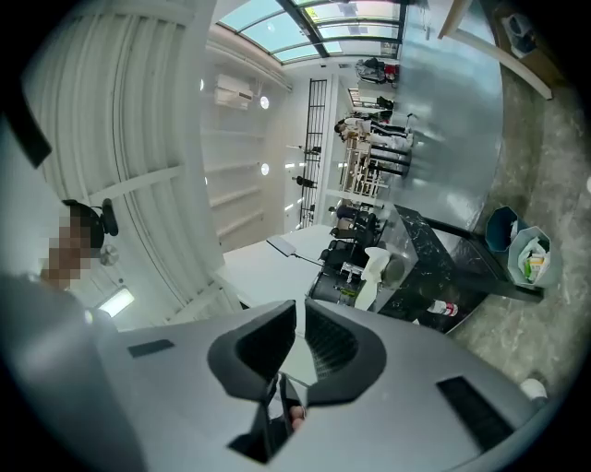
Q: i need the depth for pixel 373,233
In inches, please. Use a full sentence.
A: Looking through the camera, pixel 373,233 is about 87.4 in away.
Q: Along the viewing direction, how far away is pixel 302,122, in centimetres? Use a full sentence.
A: From the viewpoint of this photo, pixel 302,122 is 521.0 cm away.
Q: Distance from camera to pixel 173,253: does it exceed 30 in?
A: yes
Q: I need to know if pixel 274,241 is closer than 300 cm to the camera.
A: yes
